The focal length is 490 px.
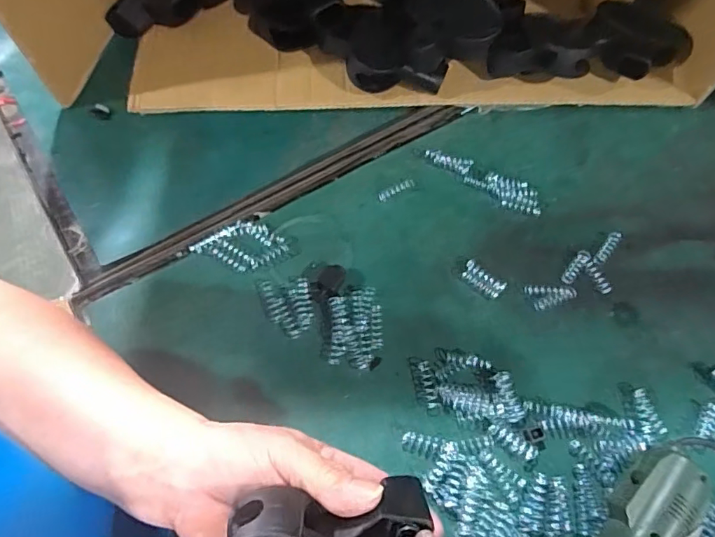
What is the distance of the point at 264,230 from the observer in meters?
0.461

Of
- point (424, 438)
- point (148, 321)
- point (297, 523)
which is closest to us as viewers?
point (297, 523)

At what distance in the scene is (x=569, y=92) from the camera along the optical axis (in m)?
0.549

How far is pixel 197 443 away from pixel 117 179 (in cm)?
32.1

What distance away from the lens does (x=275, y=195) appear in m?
0.484

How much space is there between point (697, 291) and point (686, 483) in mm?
211

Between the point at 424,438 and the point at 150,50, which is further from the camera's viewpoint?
the point at 150,50

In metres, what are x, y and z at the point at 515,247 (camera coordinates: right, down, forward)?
(0.155, -0.020, 0.479)

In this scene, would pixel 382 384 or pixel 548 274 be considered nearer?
pixel 382 384

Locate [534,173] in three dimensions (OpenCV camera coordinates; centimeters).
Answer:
(18.9, -10.1, 51.7)

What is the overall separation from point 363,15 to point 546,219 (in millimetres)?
308

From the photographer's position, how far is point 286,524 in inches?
8.85

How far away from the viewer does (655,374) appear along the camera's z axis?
429 millimetres

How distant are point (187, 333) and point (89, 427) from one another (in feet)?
0.482

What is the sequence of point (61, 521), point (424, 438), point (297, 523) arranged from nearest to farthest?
point (297, 523) → point (61, 521) → point (424, 438)

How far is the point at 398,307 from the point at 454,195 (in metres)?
0.140

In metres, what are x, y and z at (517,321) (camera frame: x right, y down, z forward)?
(0.145, 0.048, 0.443)

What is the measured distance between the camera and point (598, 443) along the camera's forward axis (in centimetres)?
39.5

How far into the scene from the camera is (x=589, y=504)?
14.64 inches

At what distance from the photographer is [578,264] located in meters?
0.464

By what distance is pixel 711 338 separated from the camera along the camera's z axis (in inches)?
17.62

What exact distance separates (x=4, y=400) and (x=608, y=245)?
50.5 centimetres

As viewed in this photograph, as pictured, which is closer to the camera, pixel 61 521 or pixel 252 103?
pixel 61 521
